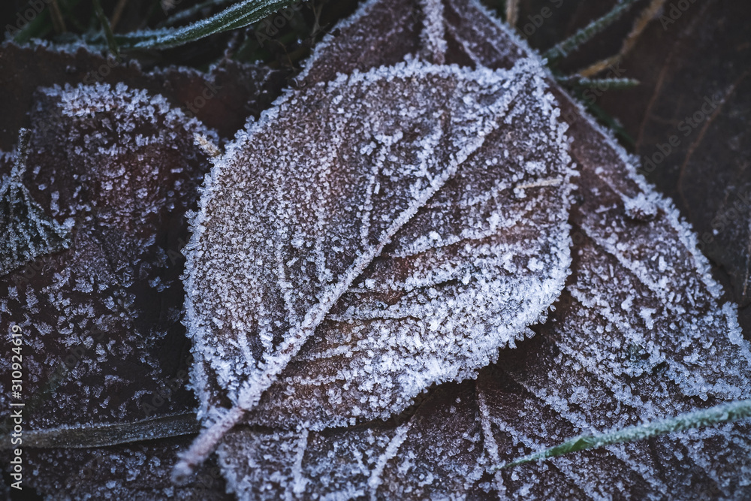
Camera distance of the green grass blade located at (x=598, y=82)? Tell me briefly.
9.0 cm or so.
